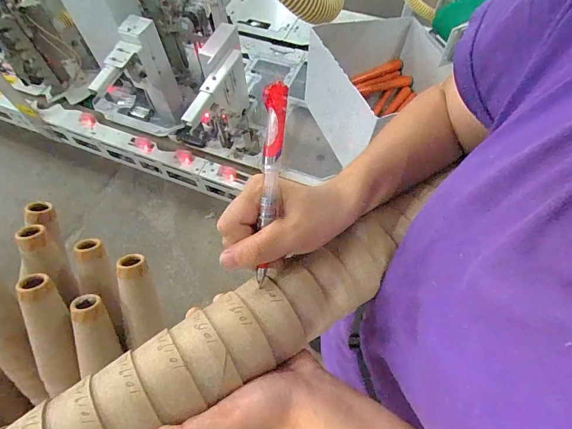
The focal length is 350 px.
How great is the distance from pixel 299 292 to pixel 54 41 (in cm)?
167.4

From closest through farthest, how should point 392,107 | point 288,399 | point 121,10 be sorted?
point 288,399 → point 392,107 → point 121,10

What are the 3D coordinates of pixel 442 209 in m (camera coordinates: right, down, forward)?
(0.110, -0.003, 0.252)

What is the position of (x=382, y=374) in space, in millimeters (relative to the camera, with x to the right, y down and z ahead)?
(85, 140, 311)

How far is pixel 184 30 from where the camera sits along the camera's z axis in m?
1.257

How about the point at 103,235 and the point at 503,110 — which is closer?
the point at 503,110

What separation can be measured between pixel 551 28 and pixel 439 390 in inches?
9.24

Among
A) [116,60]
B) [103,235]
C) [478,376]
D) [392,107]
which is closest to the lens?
[478,376]

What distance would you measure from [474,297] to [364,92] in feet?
2.641

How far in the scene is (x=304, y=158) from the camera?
4.351 feet

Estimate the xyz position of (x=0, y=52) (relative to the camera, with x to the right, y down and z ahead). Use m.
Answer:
(-1.285, -0.728, 1.564)

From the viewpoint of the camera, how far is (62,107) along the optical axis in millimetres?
1466

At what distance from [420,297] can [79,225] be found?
5.073ft

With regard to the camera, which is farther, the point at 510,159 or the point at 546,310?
the point at 510,159

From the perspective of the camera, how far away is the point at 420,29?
33.50 inches

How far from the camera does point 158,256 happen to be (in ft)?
4.488

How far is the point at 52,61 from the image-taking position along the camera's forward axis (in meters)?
1.449

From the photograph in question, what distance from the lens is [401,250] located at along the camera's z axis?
0.294 m

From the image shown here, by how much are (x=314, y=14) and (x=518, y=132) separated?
1069 millimetres

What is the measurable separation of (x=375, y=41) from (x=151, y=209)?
1128 mm

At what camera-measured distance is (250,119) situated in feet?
4.233

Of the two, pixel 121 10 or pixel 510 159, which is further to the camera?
pixel 121 10

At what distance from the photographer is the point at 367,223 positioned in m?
0.320
